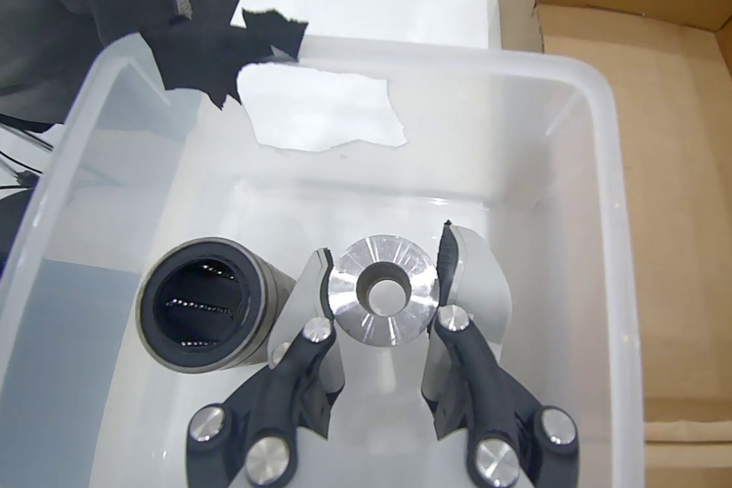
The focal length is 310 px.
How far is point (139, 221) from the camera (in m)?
0.154
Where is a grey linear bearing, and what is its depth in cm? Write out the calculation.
Location: (266, 291)
Opposite edges: (183, 372), (234, 241)
Size in the image = sqrt((234 - 183)^2 + (372 - 241)^2) = 141 px
Actual size: about 5.1 cm
Distance = focal length * actual size / size in the image = 310 * 5.1 / 141 = 11.2 cm
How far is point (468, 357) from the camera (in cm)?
7.8
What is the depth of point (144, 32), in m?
0.110
